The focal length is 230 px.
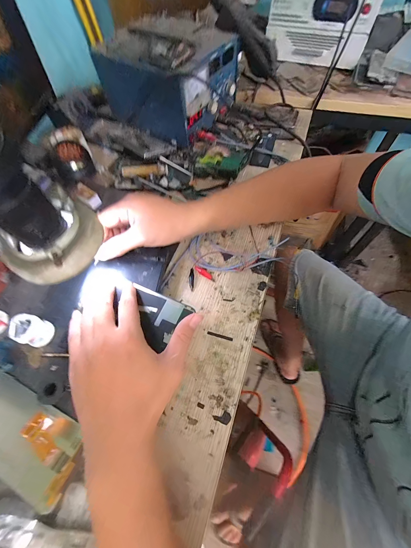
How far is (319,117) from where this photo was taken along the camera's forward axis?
0.641 m

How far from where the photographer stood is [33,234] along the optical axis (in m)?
0.207

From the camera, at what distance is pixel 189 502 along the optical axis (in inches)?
9.91

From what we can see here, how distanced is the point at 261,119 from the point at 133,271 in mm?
445

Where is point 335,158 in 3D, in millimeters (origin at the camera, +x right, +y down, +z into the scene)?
(187, -166, 336)

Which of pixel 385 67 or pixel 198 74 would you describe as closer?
pixel 198 74

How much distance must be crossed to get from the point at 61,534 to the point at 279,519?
37.1 cm

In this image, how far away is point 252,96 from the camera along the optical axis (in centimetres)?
62.7

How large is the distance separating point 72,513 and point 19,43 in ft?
2.239

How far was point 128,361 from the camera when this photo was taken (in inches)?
8.96

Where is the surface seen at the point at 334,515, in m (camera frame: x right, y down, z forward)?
(0.218, 0.409, 0.396)

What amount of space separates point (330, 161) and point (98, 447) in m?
0.435

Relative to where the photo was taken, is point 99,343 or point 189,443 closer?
point 99,343

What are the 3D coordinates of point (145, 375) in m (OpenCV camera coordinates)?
(-0.059, 0.099, 0.228)

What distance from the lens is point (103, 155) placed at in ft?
1.709

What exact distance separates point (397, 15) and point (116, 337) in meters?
1.122

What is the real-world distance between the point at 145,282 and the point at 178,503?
25.5 centimetres

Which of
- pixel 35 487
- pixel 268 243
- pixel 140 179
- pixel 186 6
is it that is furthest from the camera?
pixel 186 6

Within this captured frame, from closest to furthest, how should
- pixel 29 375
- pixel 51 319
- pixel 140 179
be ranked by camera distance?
pixel 29 375 < pixel 51 319 < pixel 140 179

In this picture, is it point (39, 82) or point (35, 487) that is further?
point (39, 82)

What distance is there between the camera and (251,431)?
640 millimetres

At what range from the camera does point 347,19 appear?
551 millimetres

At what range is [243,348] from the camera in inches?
12.52
